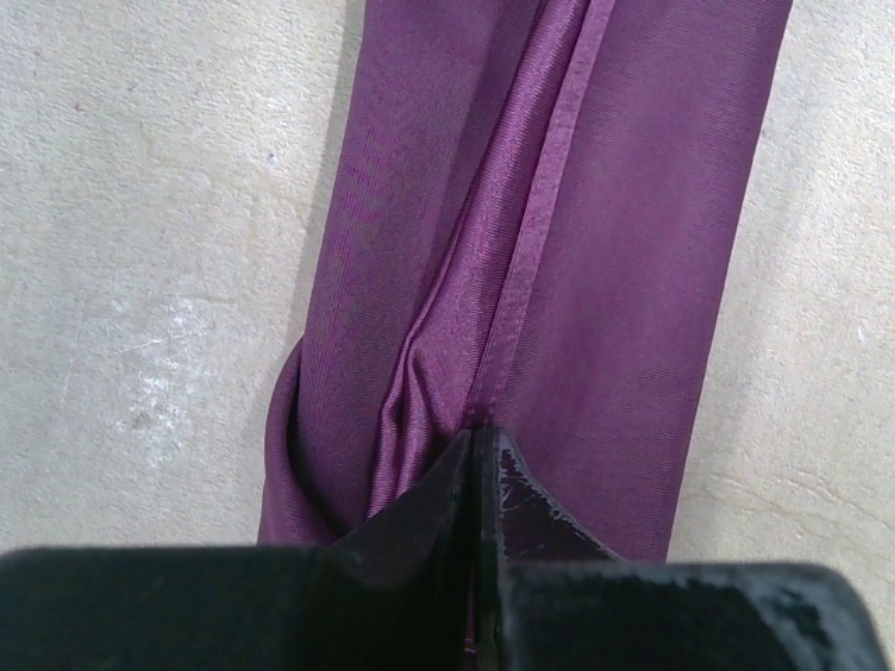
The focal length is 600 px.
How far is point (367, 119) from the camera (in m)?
0.135
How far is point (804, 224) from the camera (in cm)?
16.2
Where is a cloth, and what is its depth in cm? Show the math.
Position in the image: (554, 119)
Opposite edges: (326, 226), (716, 314)
Apparent size = √((716 - 326)² + (314 - 226)²) = 400 px
True size ≈ 10.0 cm
Distance from the camera = focal length × true size / apparent size = 600 × 10.0 / 400 = 15.0 cm
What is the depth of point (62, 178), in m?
0.131
